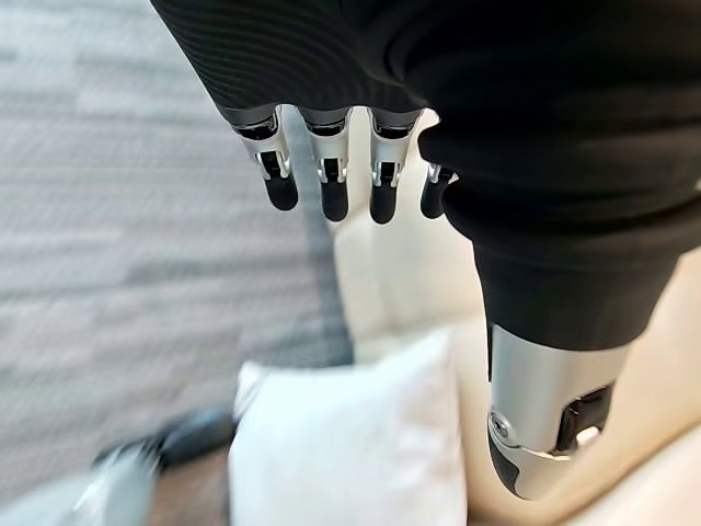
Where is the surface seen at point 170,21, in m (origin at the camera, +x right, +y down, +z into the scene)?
(-0.037, -0.052, 0.067)

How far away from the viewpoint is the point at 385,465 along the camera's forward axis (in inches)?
12.20

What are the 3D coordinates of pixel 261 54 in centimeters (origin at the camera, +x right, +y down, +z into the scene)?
(-2.1, -4.9, 7.3)

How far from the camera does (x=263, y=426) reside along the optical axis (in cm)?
45.0

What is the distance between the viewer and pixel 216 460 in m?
0.506

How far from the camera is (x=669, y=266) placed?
4.9 cm

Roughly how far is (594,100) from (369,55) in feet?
0.126

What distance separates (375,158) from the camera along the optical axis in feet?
0.518

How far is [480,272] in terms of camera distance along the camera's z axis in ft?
0.210

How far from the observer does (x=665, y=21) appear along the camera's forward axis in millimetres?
38

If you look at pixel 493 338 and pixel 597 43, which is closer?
pixel 597 43

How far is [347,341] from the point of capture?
0.645 meters

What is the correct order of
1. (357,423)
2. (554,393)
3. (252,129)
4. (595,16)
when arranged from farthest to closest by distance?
(357,423), (252,129), (554,393), (595,16)

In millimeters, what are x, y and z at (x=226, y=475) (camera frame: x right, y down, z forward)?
(-196, 286, 506)

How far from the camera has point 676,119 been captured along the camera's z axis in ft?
0.136

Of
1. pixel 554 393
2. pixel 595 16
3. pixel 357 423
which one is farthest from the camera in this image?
pixel 357 423

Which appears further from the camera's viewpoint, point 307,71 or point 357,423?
point 357,423

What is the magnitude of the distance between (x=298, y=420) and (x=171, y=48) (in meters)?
0.695

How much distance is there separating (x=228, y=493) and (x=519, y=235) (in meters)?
0.592

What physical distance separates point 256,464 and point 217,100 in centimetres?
45.1

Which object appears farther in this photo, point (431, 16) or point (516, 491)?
point (516, 491)
